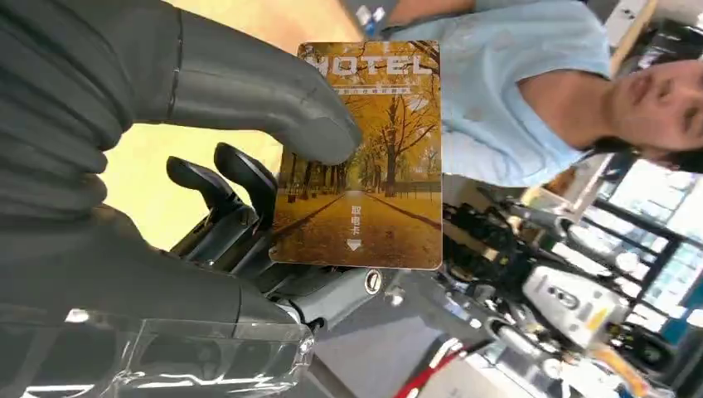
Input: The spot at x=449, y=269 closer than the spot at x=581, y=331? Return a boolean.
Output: false
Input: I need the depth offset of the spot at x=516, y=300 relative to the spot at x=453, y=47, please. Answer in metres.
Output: roughly 1.06 m
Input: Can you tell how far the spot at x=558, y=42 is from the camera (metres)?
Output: roughly 0.68 m
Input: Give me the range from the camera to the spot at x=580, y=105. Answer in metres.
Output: roughly 0.65 m
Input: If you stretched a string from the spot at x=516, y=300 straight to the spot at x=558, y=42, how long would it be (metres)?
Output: roughly 1.48 m
